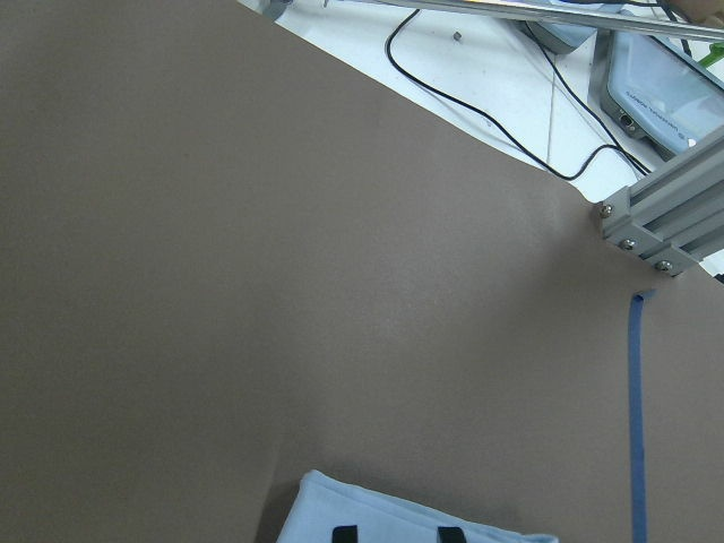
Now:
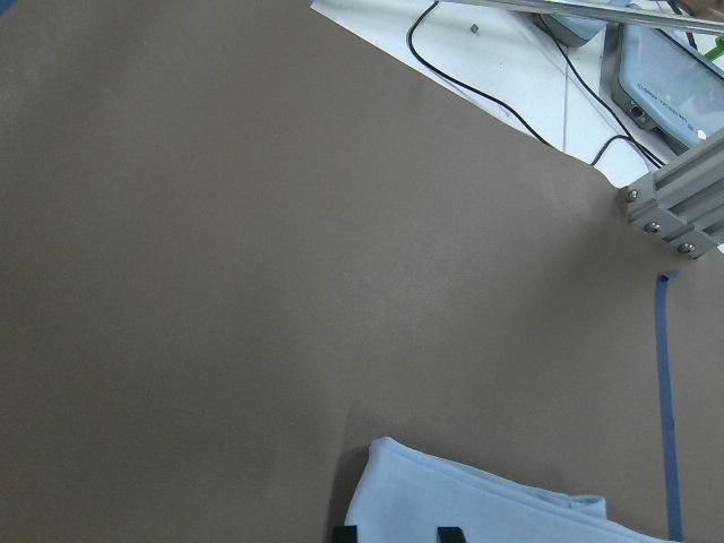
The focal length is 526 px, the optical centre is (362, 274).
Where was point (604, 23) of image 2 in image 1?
[593, 30]
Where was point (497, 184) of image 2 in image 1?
[461, 201]
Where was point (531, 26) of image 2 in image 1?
[517, 33]
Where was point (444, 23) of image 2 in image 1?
[425, 31]
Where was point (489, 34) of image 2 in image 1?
[473, 42]
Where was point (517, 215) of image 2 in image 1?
[481, 233]
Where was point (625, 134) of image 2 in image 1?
[613, 143]
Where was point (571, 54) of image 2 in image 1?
[559, 62]
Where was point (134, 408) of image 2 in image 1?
[40, 448]
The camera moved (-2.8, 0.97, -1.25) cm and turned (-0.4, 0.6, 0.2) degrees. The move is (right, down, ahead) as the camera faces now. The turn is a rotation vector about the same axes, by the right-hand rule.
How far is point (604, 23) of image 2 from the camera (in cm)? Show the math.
Match in image 1: (593, 30)
Lens distortion: small
Without the rotation = (593, 30) rotated by (0.4, -0.6, -0.2) degrees = (586, 26)
Parallax in x = 586 - 604 = -18 px
Pixels from centre = 586 - 362 = 224 px
Depth = (focal length * move right - pixels from centre * move ahead) / parallax = (526 * (-2.8) - 224 * (-1.25)) / (-18) = (-1472.8 - (-280)) / (-18) = -1192.8 / (-18) = 66.3 cm
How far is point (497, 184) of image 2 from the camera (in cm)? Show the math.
Match in image 1: (461, 201)
Lens distortion: small
Without the rotation = (461, 201) rotated by (0.4, -0.6, -0.2) degrees = (455, 197)
Parallax in x = 455 - 497 = -42 px
Pixels from centre = 455 - 362 = 93 px
Depth = (focal length * move right - pixels from centre * move ahead) / parallax = (526 * (-2.8) - 93 * (-1.25)) / (-42) = (-1472.8 - (-116.25)) / (-42) = -1356.55 / (-42) = 32.3 cm
